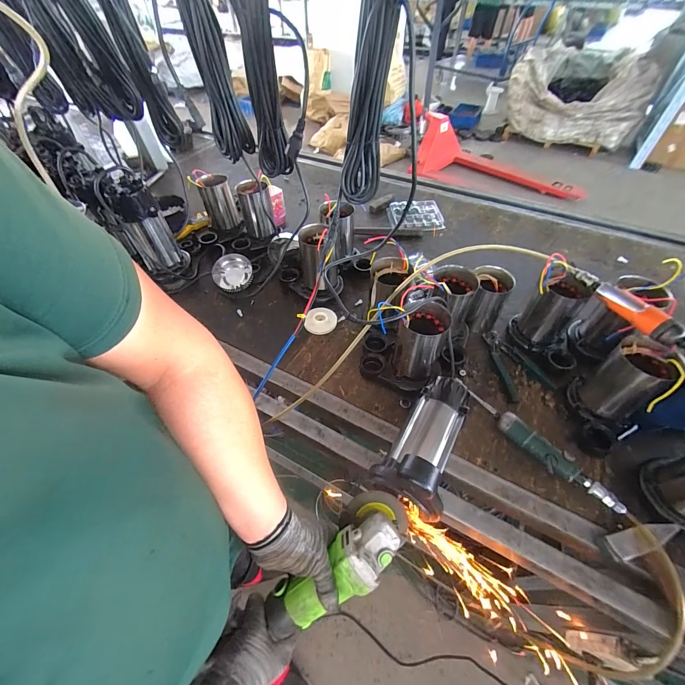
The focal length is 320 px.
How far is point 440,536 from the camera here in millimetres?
526

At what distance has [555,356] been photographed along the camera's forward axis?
0.691m

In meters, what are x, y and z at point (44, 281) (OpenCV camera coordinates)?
(-0.181, -0.037, 0.196)

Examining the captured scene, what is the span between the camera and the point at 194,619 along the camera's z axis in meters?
0.287

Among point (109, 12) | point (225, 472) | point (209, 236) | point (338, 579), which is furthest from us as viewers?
point (209, 236)

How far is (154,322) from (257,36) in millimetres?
495

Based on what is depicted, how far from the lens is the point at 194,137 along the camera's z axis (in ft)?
4.930

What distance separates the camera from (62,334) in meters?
0.208

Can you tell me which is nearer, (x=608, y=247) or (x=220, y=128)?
(x=220, y=128)

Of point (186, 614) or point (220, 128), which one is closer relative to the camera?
point (186, 614)

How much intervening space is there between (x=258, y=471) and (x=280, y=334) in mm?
439

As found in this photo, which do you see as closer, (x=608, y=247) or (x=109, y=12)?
(x=109, y=12)

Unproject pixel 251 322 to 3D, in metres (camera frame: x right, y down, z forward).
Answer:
(-0.228, -0.049, 0.801)

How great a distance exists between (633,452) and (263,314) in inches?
32.01

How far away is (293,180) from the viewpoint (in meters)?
1.206

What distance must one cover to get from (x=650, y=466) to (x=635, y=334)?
0.747ft

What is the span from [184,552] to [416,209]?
1.065m

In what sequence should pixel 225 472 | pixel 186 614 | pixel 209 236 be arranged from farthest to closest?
pixel 209 236, pixel 225 472, pixel 186 614

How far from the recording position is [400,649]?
39.42 inches

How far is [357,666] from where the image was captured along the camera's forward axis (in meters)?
0.981

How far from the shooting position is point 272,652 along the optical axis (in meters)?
0.424

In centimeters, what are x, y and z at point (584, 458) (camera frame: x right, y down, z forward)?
(44.0, 21.0, 58.2)

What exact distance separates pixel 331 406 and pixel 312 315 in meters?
0.252
